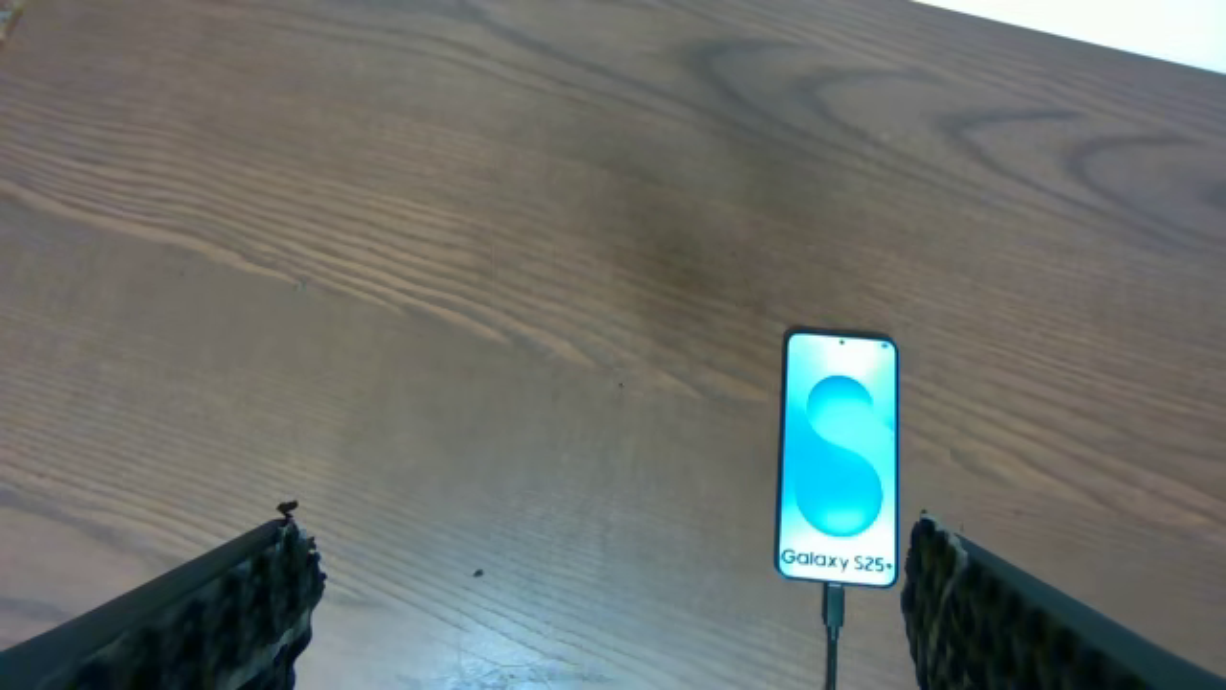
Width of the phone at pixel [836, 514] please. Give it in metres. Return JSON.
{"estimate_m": 0.076}
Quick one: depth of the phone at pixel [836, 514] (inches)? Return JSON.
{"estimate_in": 15.4}
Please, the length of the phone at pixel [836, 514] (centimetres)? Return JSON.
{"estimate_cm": 15.8}
